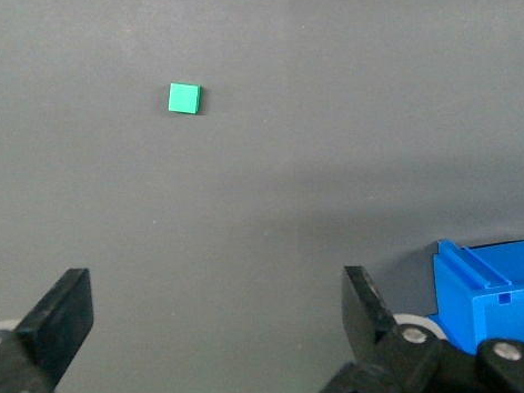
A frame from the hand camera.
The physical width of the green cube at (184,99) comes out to 0.042 m.
